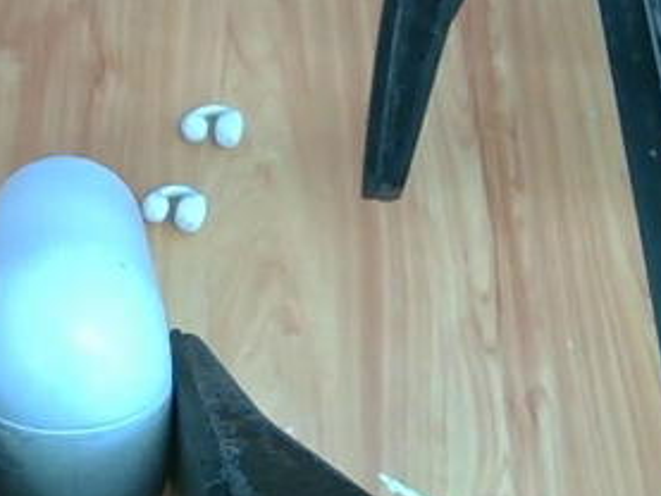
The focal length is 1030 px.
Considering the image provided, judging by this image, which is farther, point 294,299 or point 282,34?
point 282,34

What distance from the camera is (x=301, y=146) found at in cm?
49.1

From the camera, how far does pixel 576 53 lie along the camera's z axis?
0.549 meters

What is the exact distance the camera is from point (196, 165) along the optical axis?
474 millimetres

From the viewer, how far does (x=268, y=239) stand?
0.466 m

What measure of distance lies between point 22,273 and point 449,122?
16.36 inches

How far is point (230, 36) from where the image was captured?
0.508m

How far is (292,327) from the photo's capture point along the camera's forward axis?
0.452 metres

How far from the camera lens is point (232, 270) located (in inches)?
17.96

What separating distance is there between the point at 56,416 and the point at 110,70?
0.400 metres

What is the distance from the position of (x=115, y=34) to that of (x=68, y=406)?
0.413 metres

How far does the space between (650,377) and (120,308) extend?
15.81 inches

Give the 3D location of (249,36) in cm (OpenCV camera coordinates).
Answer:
(-4.1, -10.4, 51.1)

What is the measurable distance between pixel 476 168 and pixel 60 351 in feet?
1.357

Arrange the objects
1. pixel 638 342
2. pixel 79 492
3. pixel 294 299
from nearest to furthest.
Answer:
1. pixel 79 492
2. pixel 294 299
3. pixel 638 342

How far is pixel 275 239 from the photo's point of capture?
467 mm

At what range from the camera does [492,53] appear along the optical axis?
0.539 metres

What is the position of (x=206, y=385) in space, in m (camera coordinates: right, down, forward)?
(-0.014, 0.016, 0.119)

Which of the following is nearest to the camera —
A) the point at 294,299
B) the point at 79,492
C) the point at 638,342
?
the point at 79,492

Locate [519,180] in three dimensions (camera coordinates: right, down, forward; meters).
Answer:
(0.083, -0.032, 0.509)

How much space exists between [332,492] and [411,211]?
0.400 m

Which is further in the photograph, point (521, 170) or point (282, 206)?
point (521, 170)

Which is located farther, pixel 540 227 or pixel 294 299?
pixel 540 227
